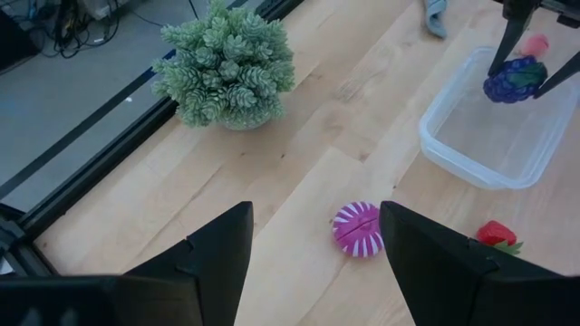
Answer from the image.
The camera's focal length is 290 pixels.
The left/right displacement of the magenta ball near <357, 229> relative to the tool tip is 0.052 m to the right.
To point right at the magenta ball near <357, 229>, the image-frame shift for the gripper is down.
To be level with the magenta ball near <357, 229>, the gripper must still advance 0.145 m.
